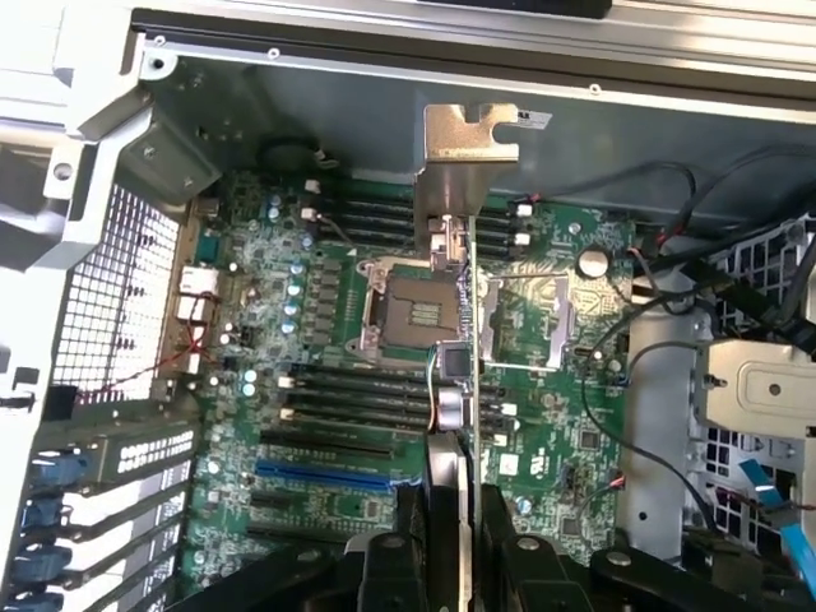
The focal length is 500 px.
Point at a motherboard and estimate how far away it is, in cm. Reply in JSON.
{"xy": [327, 318], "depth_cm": 34.7}
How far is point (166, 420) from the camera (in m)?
0.307
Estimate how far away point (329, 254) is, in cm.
35.6
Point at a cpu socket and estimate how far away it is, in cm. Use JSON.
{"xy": [412, 300], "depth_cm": 35.0}
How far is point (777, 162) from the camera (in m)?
0.252
